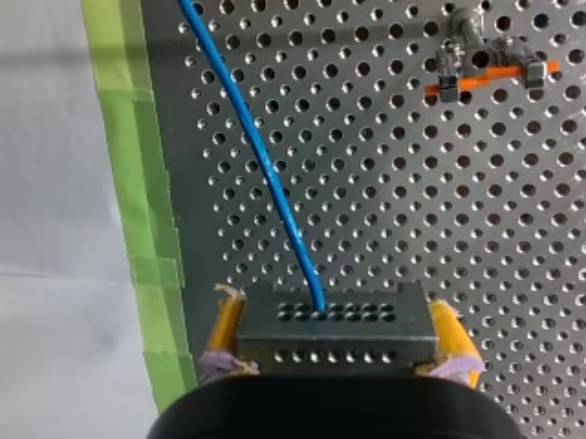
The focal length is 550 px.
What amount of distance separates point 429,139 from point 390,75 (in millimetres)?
46

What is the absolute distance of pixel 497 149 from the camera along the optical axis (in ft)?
1.098

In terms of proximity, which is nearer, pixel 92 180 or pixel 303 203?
pixel 303 203

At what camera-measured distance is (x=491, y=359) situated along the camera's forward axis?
1.306 ft

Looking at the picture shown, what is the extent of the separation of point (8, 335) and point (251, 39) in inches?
14.32

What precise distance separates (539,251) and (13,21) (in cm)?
38.1

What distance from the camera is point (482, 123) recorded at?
1.085 feet

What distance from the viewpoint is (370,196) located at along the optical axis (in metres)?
0.370

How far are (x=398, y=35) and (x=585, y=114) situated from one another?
0.119 m

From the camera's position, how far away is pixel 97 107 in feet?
1.285

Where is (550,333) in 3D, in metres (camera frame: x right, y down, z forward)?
(0.182, 0.081, 0.378)

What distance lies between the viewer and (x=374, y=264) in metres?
0.388

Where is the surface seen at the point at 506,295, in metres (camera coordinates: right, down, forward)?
(0.148, 0.053, 0.374)

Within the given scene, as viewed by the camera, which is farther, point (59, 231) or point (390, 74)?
point (59, 231)

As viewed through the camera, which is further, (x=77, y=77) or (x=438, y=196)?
(x=77, y=77)

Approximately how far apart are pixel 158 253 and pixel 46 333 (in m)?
0.154

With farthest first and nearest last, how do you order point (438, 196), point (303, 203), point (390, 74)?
point (303, 203), point (438, 196), point (390, 74)

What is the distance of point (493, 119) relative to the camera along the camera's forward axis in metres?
0.328

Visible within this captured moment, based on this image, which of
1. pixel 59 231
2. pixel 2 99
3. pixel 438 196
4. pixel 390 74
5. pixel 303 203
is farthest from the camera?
pixel 59 231

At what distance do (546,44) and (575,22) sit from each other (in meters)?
0.018

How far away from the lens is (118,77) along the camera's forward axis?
376 mm

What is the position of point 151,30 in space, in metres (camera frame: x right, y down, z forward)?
(-0.088, -0.119, 0.358)

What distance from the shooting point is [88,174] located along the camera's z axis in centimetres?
41.7
